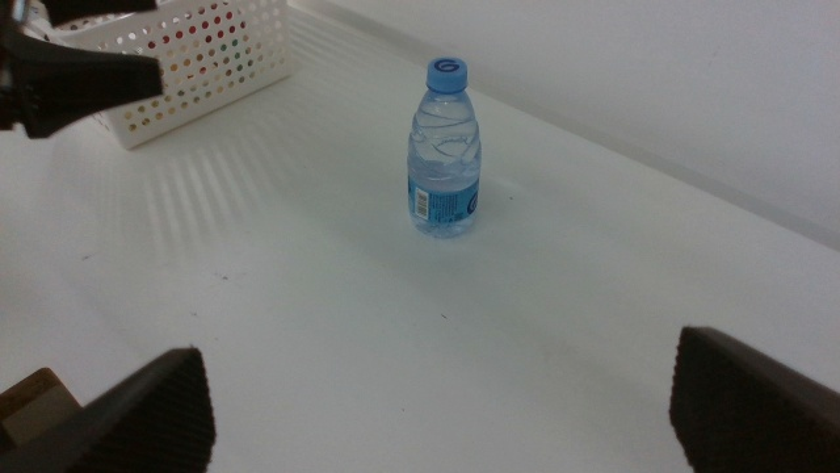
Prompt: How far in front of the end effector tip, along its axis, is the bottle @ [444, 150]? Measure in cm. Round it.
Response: Approx. 40 cm

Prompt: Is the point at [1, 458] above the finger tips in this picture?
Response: No

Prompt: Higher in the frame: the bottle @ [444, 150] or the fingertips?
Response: The bottle @ [444, 150]

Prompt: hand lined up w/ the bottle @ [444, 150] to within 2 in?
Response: Yes

